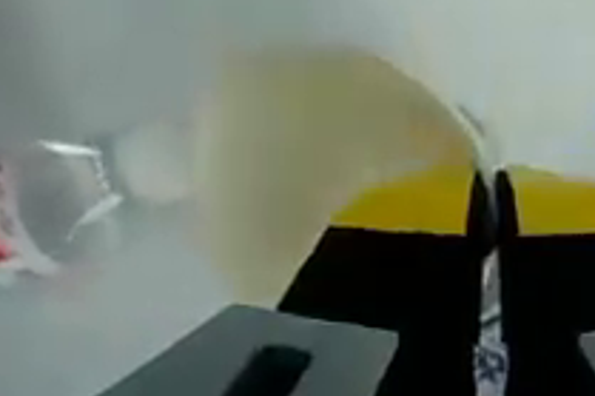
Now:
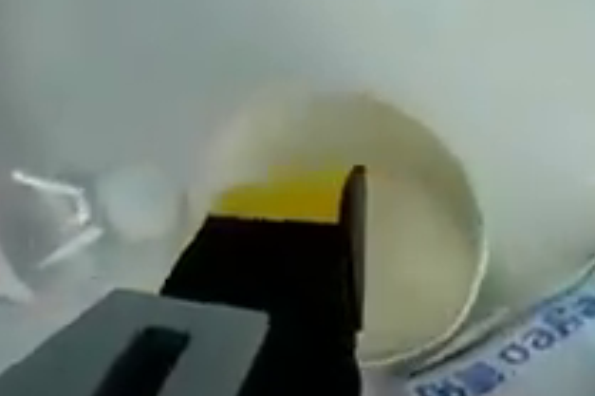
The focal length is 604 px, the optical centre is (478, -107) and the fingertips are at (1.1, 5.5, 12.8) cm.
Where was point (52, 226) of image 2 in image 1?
[75, 194]
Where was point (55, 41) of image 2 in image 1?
[73, 3]
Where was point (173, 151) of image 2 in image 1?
[188, 105]
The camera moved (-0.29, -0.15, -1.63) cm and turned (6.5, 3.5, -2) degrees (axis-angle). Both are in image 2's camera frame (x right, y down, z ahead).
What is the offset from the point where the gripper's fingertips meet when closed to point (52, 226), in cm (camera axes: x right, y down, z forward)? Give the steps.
Match in image 1: (75, 194)
Lens distortion: too large to triangulate
Estimated depth ~ 18.9 cm
Right of the camera ~ -19.2 cm
Down from the camera ~ 15.0 cm
From the fingertips = (right, down, depth) - fingertips = (-19.2, 15.0, 18.9) - (1.1, 5.5, 12.8) = (-20.3, 9.5, 6.1) cm
Between the fingers? no
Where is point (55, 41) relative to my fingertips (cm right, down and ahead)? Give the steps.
Match in image 1: (73, 3)
Lens distortion: too large to triangulate
Estimated depth ~ 23.9 cm
Right of the camera ~ -21.0 cm
Down from the camera ~ 7.3 cm
From the fingertips = (right, down, depth) - fingertips = (-21.0, 7.3, 23.9) - (1.1, 5.5, 12.8) = (-22.1, 1.8, 11.1) cm
Between the fingers? no
